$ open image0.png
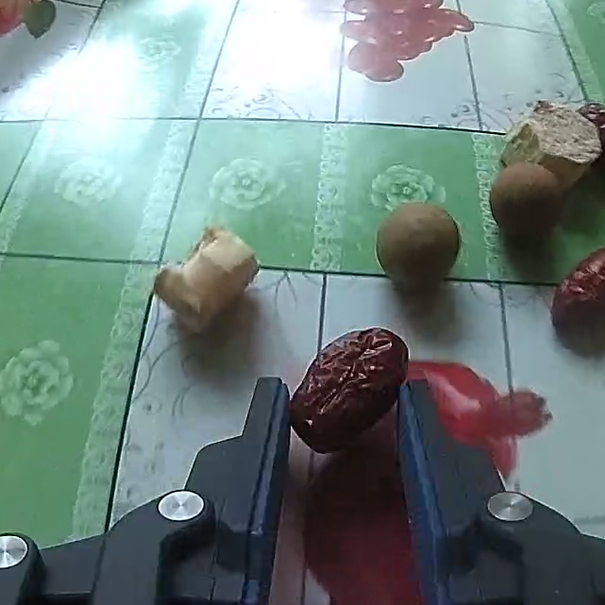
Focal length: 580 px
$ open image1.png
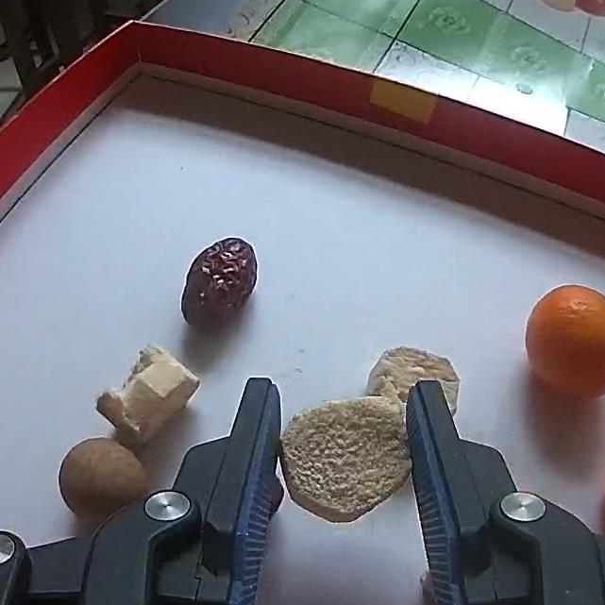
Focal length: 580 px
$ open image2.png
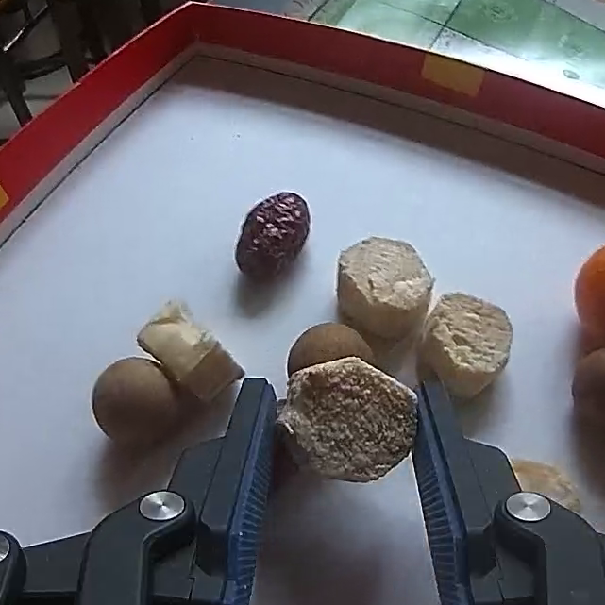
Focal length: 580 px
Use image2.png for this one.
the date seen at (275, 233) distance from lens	16.9 cm.
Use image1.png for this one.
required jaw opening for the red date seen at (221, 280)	1.9 cm.
